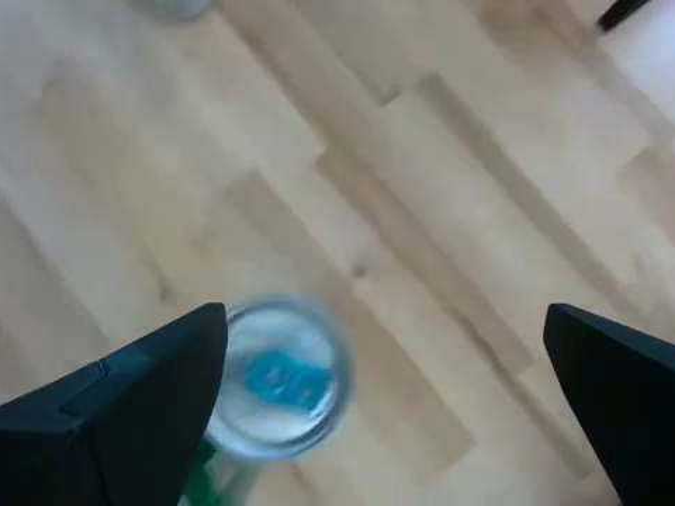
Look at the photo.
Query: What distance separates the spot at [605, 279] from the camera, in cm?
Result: 28.3 centimeters.
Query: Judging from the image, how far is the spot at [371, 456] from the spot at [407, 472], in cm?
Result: 2.4 centimeters.
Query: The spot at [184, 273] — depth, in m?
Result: 0.288 meters.
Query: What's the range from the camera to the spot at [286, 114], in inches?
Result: 11.7 inches.
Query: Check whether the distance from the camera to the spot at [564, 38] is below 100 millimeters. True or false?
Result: False.
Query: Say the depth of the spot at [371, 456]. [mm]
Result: 276 millimeters.
